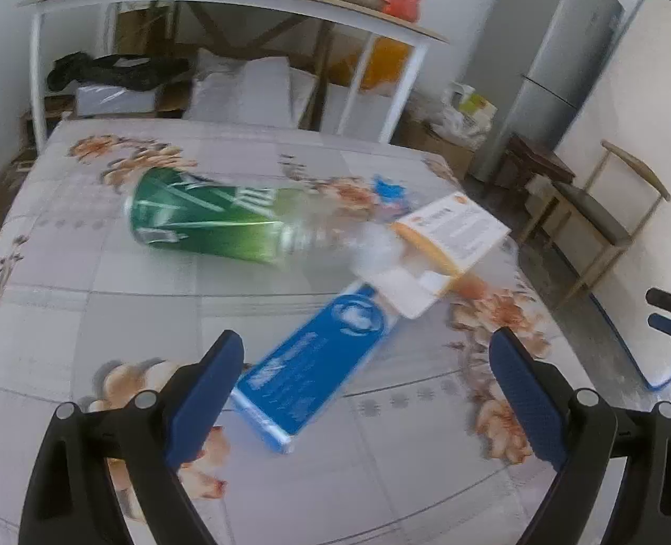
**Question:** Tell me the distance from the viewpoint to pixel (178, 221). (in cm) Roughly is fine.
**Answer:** Approximately 22 cm.

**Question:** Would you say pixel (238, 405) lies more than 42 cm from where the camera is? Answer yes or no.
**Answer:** No.

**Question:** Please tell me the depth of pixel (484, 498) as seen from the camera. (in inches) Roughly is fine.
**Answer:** The camera is 7 in from pixel (484, 498).

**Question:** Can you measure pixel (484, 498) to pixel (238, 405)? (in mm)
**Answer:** Roughly 182 mm in a straight line.

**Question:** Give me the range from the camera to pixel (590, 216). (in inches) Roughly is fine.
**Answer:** Its depth is about 38 in.

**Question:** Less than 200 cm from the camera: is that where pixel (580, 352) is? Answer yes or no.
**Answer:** Yes.

